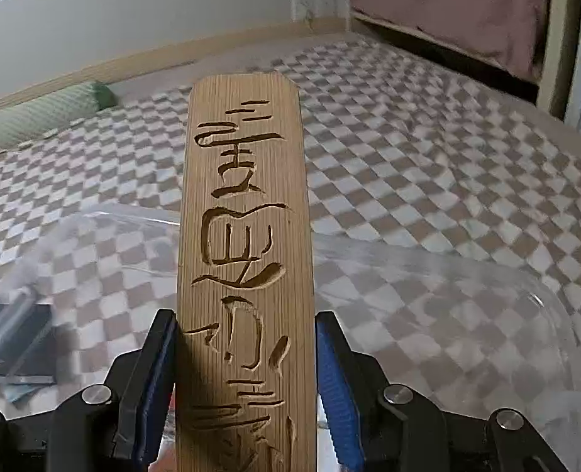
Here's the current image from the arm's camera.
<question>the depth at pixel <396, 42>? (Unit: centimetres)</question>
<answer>116.9 cm</answer>
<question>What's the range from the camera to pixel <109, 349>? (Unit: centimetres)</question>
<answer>42.0 cm</answer>
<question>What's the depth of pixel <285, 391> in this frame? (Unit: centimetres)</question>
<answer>10.6 cm</answer>
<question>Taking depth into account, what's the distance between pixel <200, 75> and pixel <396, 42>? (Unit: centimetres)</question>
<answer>66.8 cm</answer>
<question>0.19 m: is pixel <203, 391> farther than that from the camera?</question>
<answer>no</answer>
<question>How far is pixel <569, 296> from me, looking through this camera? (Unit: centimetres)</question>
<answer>41.2 cm</answer>
